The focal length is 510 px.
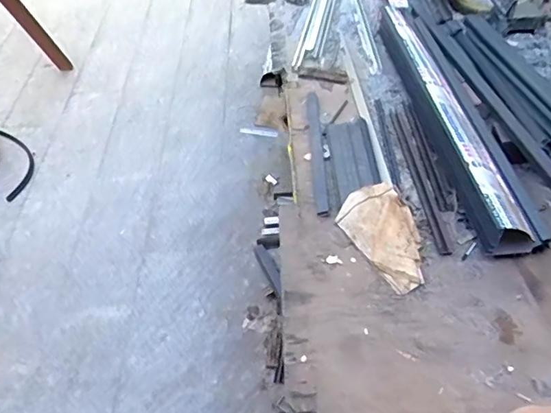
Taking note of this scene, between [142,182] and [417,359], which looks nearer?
[417,359]

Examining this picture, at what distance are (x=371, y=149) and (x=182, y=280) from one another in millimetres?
985

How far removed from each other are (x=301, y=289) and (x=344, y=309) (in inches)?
3.92

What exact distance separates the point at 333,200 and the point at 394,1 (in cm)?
122.2

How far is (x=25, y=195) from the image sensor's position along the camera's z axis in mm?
2370

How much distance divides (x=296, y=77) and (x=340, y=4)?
0.630 m

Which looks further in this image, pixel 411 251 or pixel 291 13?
pixel 291 13

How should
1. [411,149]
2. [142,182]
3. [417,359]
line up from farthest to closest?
[142,182] → [411,149] → [417,359]

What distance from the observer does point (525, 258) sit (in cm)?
114.4

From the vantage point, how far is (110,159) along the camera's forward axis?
254.8cm

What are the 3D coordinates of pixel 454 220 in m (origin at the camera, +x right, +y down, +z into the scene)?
(0.445, 0.035, 1.250)

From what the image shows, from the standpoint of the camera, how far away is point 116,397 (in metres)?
1.690

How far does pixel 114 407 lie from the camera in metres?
1.659

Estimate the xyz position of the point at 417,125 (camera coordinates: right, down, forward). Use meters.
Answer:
(0.423, -0.240, 1.500)

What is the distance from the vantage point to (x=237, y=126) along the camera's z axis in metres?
2.734

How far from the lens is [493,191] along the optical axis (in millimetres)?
1158

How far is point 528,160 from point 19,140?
2.386 metres

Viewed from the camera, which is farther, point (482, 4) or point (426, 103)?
point (482, 4)

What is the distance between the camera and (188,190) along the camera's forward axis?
2401mm

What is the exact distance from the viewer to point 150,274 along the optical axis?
2044mm

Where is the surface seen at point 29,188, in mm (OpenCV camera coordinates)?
(-1158, -86, 2402)

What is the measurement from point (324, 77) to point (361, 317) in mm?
935

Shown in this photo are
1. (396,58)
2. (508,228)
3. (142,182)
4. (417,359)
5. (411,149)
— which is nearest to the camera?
(417,359)
